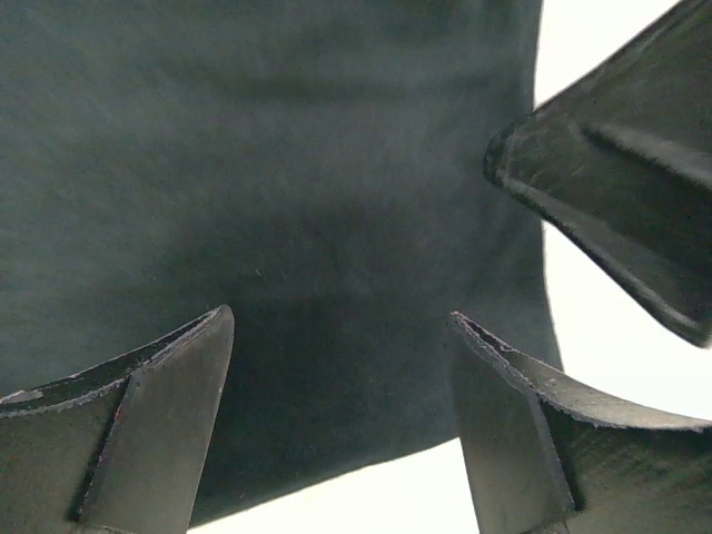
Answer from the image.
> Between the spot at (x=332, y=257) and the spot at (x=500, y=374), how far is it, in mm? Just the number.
109
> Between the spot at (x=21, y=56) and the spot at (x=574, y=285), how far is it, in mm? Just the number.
272
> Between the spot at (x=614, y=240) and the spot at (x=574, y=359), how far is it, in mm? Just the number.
185
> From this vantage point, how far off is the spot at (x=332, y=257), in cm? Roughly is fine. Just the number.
19
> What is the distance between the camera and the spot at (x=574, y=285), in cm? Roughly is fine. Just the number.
25
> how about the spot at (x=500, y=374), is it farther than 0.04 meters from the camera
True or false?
true
